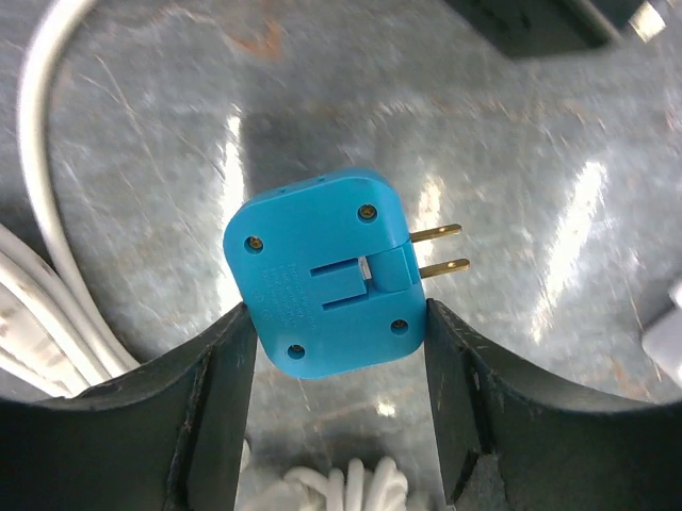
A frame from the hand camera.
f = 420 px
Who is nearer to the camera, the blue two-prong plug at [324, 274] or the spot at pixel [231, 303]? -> The blue two-prong plug at [324, 274].
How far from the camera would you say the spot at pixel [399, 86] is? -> 15.9cm.
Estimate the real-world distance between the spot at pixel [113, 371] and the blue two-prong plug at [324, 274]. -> 11.1cm.
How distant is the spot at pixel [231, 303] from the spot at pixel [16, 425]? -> 14.7cm.
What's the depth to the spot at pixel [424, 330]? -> 13.9cm.
